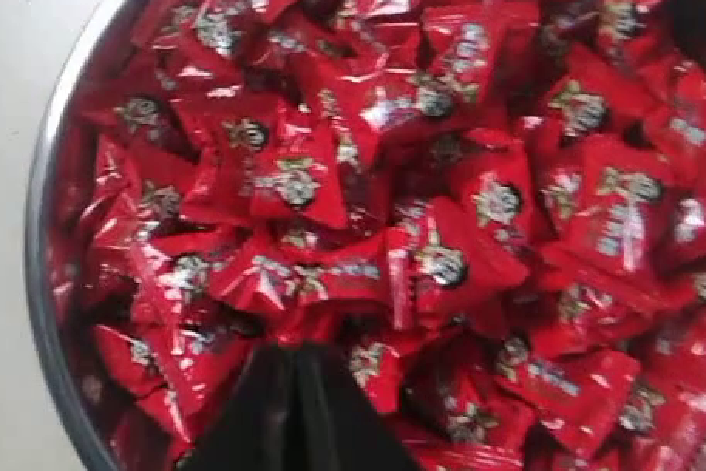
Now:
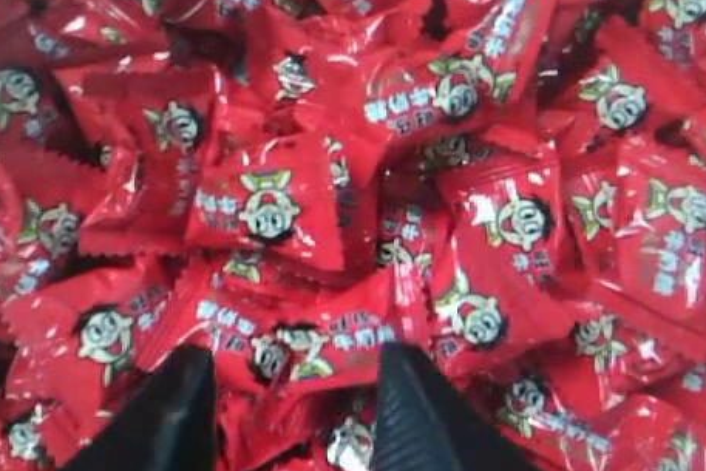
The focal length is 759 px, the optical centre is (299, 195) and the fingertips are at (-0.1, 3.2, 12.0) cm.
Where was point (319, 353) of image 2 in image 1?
[317, 277]
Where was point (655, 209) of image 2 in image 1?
[604, 188]
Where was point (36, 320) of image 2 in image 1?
[146, 260]
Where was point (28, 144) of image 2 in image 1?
[149, 144]
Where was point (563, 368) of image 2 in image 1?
[541, 326]
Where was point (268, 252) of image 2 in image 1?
[298, 216]
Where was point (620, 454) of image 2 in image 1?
[588, 398]
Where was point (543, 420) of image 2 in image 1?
[525, 369]
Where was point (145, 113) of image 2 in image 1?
[223, 123]
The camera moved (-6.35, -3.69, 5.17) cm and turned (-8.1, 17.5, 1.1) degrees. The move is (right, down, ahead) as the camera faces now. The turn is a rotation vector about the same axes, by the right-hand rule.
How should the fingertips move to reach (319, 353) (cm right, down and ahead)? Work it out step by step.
Match in image 1: (317, 277)
Lens distortion: small
With the camera's turn undone = (317, 277) rotated by (8.1, -17.5, -1.1) degrees = (80, 172)
Parallax in x = 80 − 319 = -239 px
Pixels from centre = 80 − 299 = -219 px
Depth = (focal length × move right − pixels from centre × move ahead) / parallax = (759 × (-6.35) − (-219) × 5.17) / (-239) = (-4819.65 − (-1132.23)) / (-239) = -3687.42 / (-239) = 15.4 cm
Right of the camera = (x − centre x) × depth / focal length = (319 − 299) × 15.4 / 759 = 0.4 cm
Down from the camera = (y − centre y) × depth / focal length = (353 − 195) × 15.4 / 759 = 3.2 cm
From the fingertips = (right, down, depth) − fingertips = (0.4, 3.2, 15.4) − (-0.1, 3.2, 12.0) = (0.5, 0.0, 3.4) cm
Between the fingers? no
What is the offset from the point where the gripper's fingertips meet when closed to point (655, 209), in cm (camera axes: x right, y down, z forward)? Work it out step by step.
Match in image 1: (604, 188)
Lens distortion: small
With the camera's turn undone = (604, 188) rotated by (8.1, -17.5, -1.1) degrees = (358, 80)
Parallax in x = 358 − 655 = -297 px
Pixels from centre = 358 − 299 = 59 px
Depth = (focal length × move right − pixels from centre × move ahead) / parallax = (759 × (-6.35) − 59 × 5.17) / (-297) = (-4819.65 − 305.03) / (-297) = -5124.68 / (-297) = 17.3 cm
Right of the camera = (x − centre x) × depth / focal length = (655 − 299) × 17.3 / 759 = 8.1 cm
Down from the camera = (y − centre y) × depth / focal length = (209 − 195) × 17.3 / 759 = 0.3 cm
From the fingertips = (right, down, depth) − fingertips = (8.1, 0.3, 17.3) − (-0.1, 3.2, 12.0) = (8.2, -2.9, 5.3) cm
Between the fingers? no
